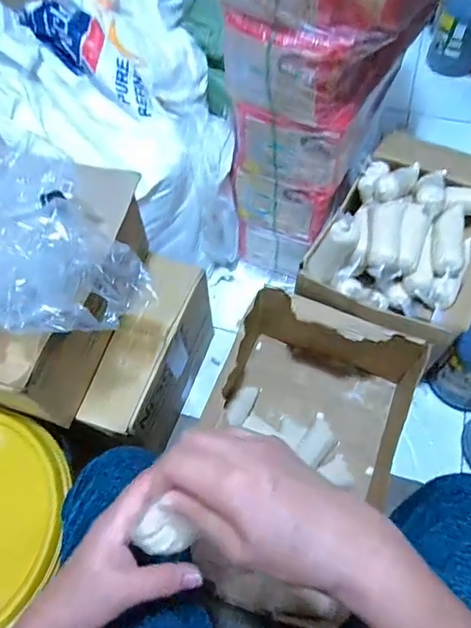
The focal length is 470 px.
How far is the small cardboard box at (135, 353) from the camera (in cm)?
82.2
